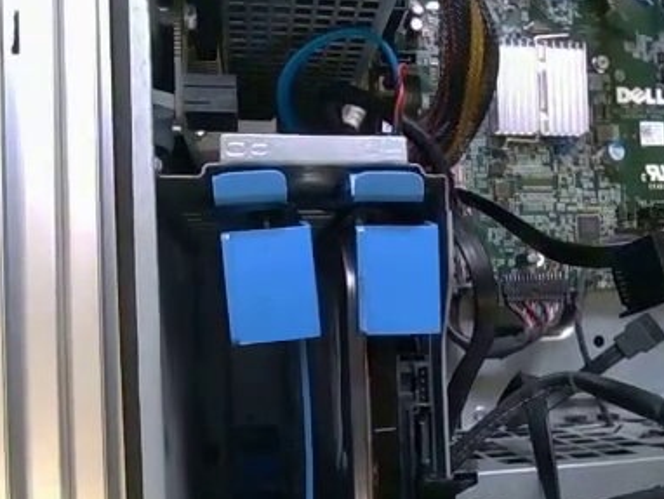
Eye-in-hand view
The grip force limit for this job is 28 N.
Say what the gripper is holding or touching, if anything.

No gripper is clearly visible, so nothing can be seen being held or touched.

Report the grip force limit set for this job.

28 N

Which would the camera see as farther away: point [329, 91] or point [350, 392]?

I'd go with point [329, 91].

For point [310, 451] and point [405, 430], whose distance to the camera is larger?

The farther one is point [310, 451].

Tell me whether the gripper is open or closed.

The gripper can't be clearly seen in this view, so its state can't be told.

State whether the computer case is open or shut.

Open

